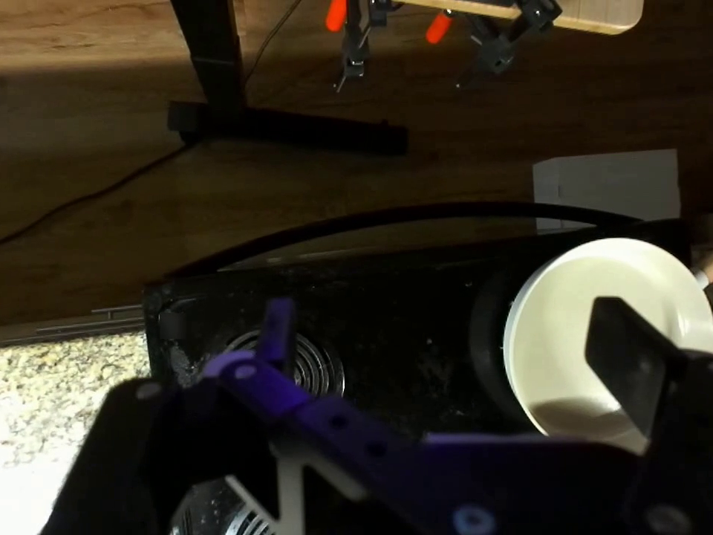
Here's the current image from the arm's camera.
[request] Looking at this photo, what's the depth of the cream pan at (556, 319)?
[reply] approximately 0.68 m
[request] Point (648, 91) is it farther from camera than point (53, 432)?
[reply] yes
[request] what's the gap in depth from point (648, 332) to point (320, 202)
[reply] approximately 1.14 m
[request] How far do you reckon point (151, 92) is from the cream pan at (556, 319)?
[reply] approximately 1.03 m
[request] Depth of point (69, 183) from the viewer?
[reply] approximately 1.22 m
